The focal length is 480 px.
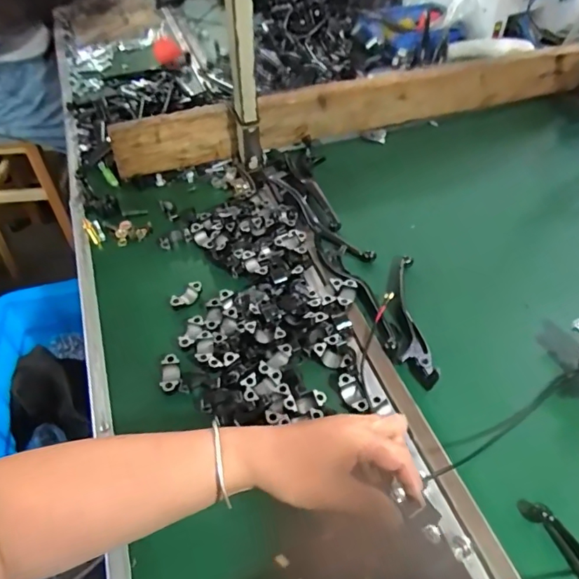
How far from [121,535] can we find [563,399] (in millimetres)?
432

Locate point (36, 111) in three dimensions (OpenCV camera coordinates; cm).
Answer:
(-65.1, -45.6, 124.0)

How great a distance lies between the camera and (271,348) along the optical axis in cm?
52.5

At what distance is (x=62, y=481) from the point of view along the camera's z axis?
0.337 meters

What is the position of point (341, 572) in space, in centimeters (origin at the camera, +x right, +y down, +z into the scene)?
(4.1, 22.2, 37.8)

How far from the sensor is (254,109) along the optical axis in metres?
0.682

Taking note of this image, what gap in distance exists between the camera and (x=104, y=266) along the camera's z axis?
0.632m

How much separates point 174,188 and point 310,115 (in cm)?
24.5

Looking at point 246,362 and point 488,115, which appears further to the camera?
point 488,115

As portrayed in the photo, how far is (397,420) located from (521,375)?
0.732 ft

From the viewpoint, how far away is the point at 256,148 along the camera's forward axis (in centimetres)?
74.3

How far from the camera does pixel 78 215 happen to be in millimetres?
711

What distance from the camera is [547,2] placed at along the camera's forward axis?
1058 millimetres

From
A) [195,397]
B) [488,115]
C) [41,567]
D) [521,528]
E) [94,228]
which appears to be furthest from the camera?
[488,115]

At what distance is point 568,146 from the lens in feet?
2.703

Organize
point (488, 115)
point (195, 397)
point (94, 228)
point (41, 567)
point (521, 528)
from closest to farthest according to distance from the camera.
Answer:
point (41, 567) < point (521, 528) < point (195, 397) < point (94, 228) < point (488, 115)

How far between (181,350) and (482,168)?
1.834 feet

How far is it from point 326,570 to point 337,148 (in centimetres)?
63.5

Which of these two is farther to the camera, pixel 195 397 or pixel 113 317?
pixel 113 317

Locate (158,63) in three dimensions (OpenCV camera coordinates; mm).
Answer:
(-280, -485, 1035)

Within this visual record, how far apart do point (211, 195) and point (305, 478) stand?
0.513 metres

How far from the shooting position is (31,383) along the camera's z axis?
2.224 feet

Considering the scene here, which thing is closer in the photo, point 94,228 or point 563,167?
point 94,228
